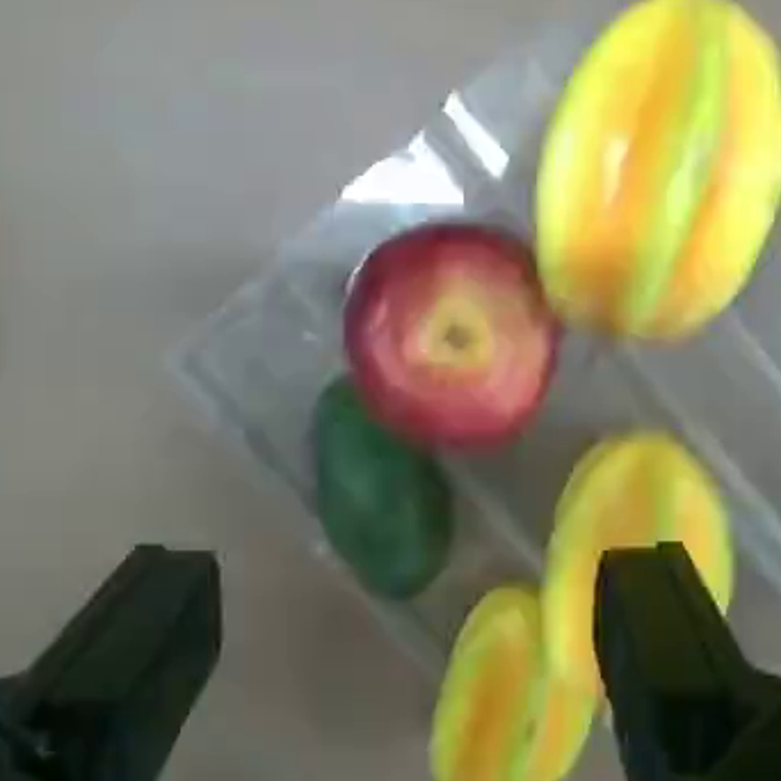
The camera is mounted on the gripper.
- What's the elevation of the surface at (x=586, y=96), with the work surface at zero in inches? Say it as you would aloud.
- Eight inches
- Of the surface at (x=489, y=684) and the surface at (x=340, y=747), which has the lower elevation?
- The surface at (x=340, y=747)
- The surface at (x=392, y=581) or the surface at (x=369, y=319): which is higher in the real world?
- The surface at (x=369, y=319)
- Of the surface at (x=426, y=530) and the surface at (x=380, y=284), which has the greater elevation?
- The surface at (x=380, y=284)
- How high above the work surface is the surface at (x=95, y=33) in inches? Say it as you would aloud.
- Zero inches
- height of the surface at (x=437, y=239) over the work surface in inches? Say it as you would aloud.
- Six inches
